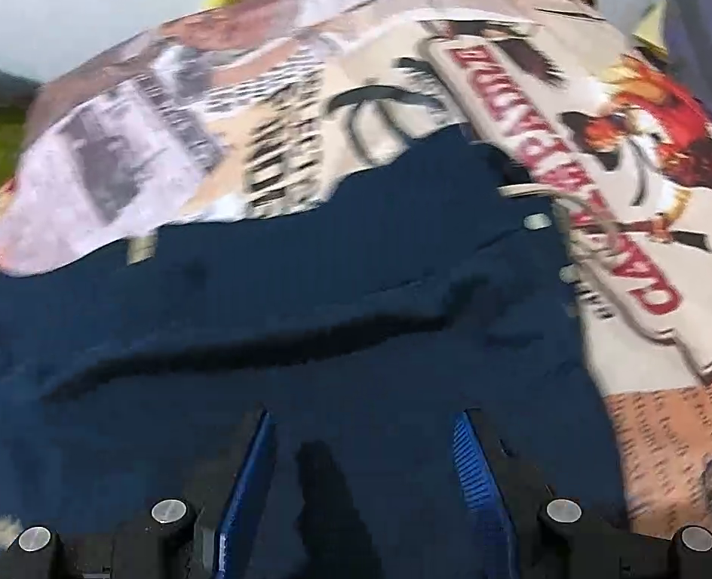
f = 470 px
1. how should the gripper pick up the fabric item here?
Pinch a raised fold or edge gently.
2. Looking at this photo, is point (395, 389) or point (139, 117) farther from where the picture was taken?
point (139, 117)
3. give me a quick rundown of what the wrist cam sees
A dark navy piece of cloth lies wrinkled across a beige sheet printed with palm trees, lettering and colorful pictures. Two black gripper fingers with blue inner pads reach in from the bottom, and nothing is held between them.
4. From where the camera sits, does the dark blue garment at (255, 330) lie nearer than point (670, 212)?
yep
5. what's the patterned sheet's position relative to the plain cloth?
Underneath it
